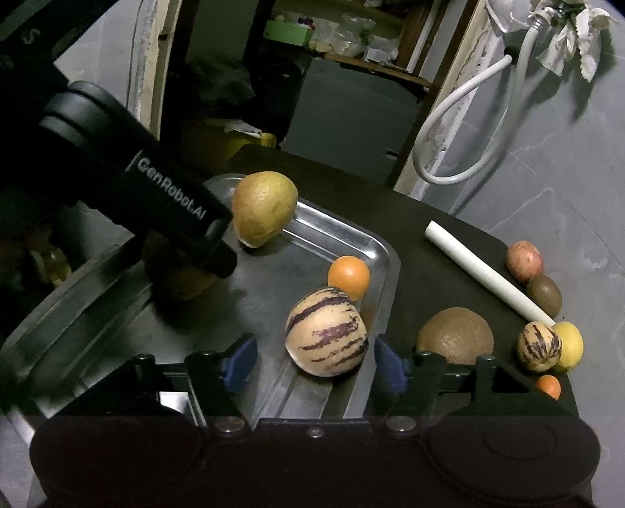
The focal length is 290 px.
Query: Of the two, the kiwi @ x=455, y=335 and the striped melon @ x=326, y=332, which is closest to the camera? Answer in a sentence.
Result: It looks like the striped melon is nearer.
Query: Could you tell me how far apart the surface at x=284, y=279 and the small orange @ x=349, y=276 really are? Tell me briefly.
Result: Roughly 5.3 centimeters in a straight line.
Query: depth from camera for the surface at x=284, y=279
Answer in a sentence.
Result: I'd say 23.2 centimeters.
Query: The small orange @ x=349, y=276 and the surface at x=195, y=477: which of them is farther from the lens? Tell me briefly.
Result: the small orange @ x=349, y=276
Query: What's the camera's distance to the surface at x=406, y=144? Tell me briefly.
Result: 70.9 centimeters.
